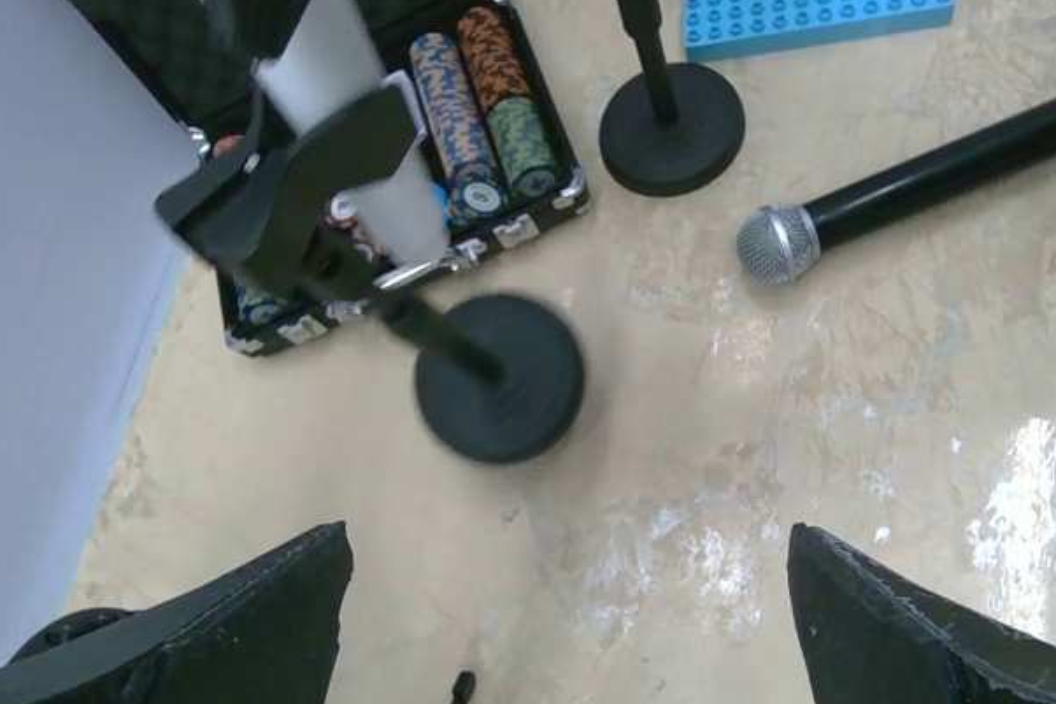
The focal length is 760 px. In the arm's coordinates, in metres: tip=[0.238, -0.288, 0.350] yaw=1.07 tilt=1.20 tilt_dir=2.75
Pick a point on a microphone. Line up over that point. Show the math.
Microphone: pixel (790, 232)
Going straight down, the gripper lands at: (744, 640)
Error right in the image ≈ 0.048 m
Error up in the image ≈ 0.239 m
Image right, in the arm's axes = (cos(yaw), sin(yaw)) = (cos(1.07), sin(1.07)) = (0.480, 0.877)
Image up, in the arm's axes = (-sin(yaw), cos(yaw)) = (-0.877, 0.480)
Move = error right × image right + error up × image up = 0.048 × (0.480, 0.877) + 0.239 × (-0.877, 0.480) = (-0.187, 0.157) m
New position = tip + move = (0.238, -0.288) + (-0.187, 0.157) = (0.051, -0.131) m
Distance to move = √((-0.187)² + 0.157²) = 0.244 m
Already lined up (within 0.02 m)? 0.244 ≥ 0.02, so no
